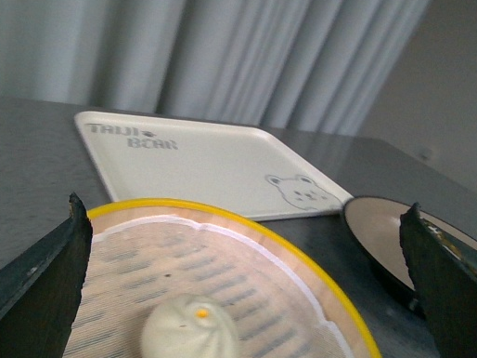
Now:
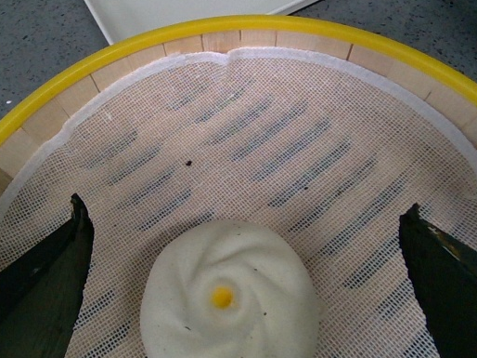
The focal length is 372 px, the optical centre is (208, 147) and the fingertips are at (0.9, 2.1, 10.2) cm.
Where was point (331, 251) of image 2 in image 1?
[244, 338]
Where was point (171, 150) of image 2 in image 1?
[158, 266]
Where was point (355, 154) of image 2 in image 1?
[259, 295]
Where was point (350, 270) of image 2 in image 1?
[254, 349]
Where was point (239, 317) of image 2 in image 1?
[210, 324]
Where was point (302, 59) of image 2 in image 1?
[237, 238]
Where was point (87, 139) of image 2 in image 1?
[111, 245]
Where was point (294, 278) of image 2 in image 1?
[233, 325]
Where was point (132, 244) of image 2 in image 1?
[130, 307]
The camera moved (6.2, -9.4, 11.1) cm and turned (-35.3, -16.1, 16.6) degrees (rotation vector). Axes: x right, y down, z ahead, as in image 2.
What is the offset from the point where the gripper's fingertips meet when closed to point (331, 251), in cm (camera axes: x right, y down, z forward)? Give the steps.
Match in image 1: (244, 338)
Lens distortion: small
Without the rotation = (244, 338) rotated by (35.3, 16.1, -16.6) degrees = (368, 67)
Parallax in y = 67 - 251 = -184 px
Pixels from centre = 67 - 147 = -80 px
Depth = (focal length · move down - pixels from centre · move ahead) / parallax = (372 · (-9.4) - (-80) · 11.1) / (-184) = (-3496.8 - (-888)) / (-184) = -2608.8 / (-184) = 14.2 cm
Right of the camera = (x - centre x) · depth / focal length = (331 - 208) · 14.2 / 372 = 4.7 cm
Down from the camera = (y - centre y) · depth / focal length = (251 - 147) · 14.2 / 372 = 4.0 cm
Offset = (right, down, depth) - fingertips = (4.7, 4.0, 14.2) - (0.9, 2.1, 10.2) = (3.8, 1.9, 4.0) cm
Would the fingertips close on that exact spot? no
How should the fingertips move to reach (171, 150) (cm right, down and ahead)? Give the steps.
Match in image 1: (158, 266)
Lens distortion: small
Without the rotation = (158, 266) rotated by (35.3, 16.1, -16.6) degrees = (267, 25)
Parallax in y = 25 - 150 = -125 px
Pixels from centre = 25 - 147 = -122 px
Depth = (focal length · move down - pixels from centre · move ahead) / parallax = (372 · (-9.4) - (-122) · 11.1) / (-125) = (-3496.8 - (-1354.2)) / (-125) = -2142.6 / (-125) = 17.1 cm
Right of the camera = (x - centre x) · depth / focal length = (171 - 208) · 17.1 / 372 = -1.7 cm
Down from the camera = (y - centre y) · depth / focal length = (150 - 147) · 17.1 / 372 = 0.1 cm
Offset = (right, down, depth) - fingertips = (-1.7, 0.1, 17.1) - (0.9, 2.1, 10.2) = (-2.6, -2.0, 6.9) cm
Would the fingertips close on that exact spot? no
